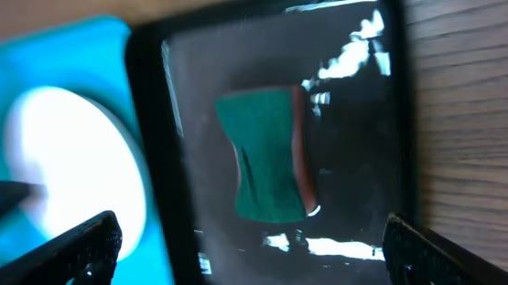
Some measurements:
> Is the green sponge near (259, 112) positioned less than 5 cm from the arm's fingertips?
No.
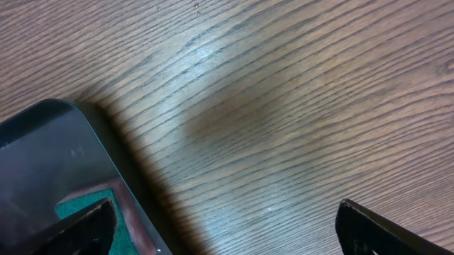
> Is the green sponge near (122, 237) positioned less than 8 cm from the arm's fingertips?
No.
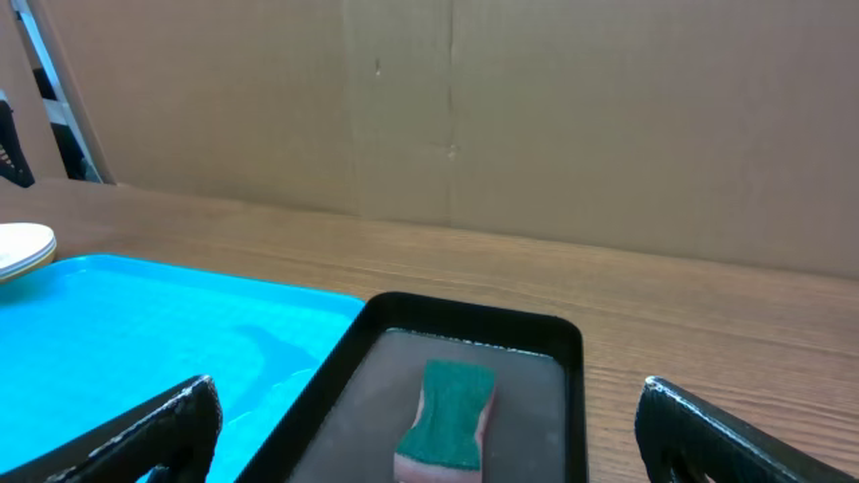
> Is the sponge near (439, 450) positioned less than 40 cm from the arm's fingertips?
Yes.
